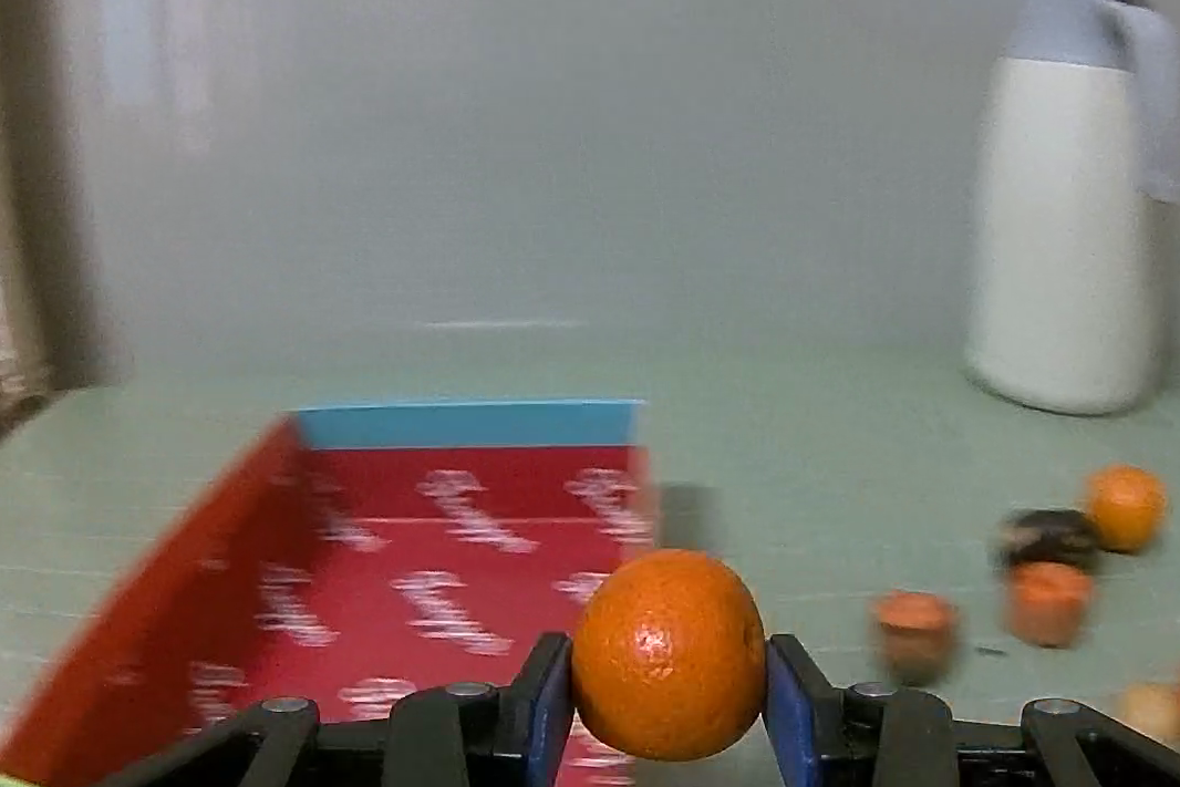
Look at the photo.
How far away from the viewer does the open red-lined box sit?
Around 0.326 m.

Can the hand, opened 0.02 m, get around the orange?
No.

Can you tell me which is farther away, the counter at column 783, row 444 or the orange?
The counter.

